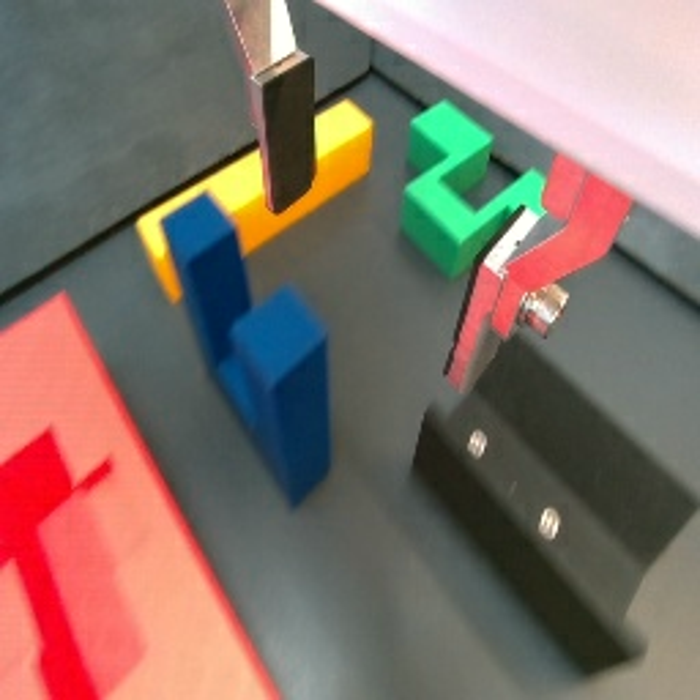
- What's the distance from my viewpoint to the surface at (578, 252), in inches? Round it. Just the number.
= 4
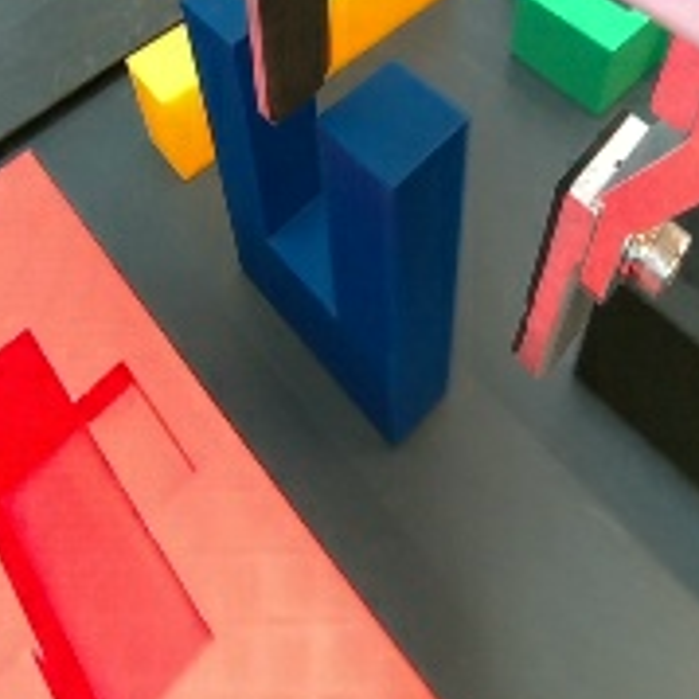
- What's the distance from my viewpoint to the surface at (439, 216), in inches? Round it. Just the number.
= 7
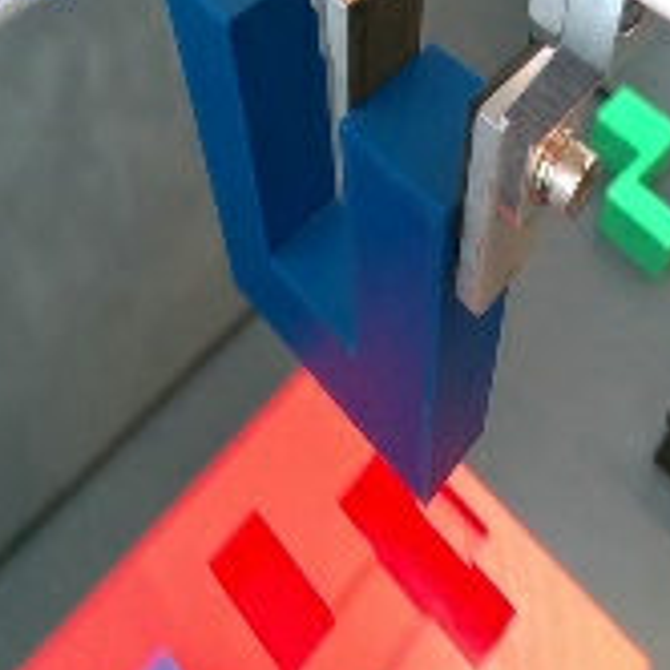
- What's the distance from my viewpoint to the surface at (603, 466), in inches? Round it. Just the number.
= 16
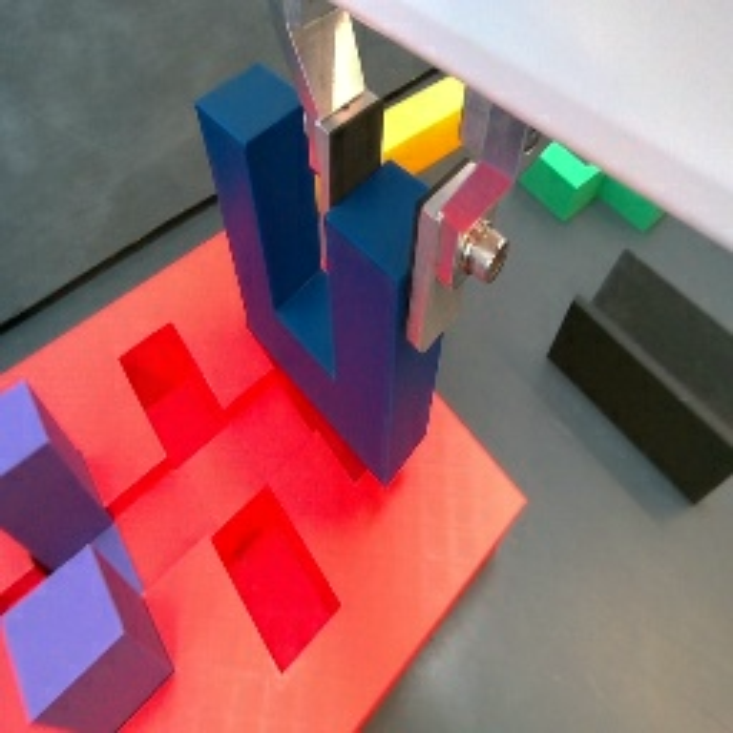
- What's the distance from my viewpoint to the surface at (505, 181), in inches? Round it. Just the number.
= 4
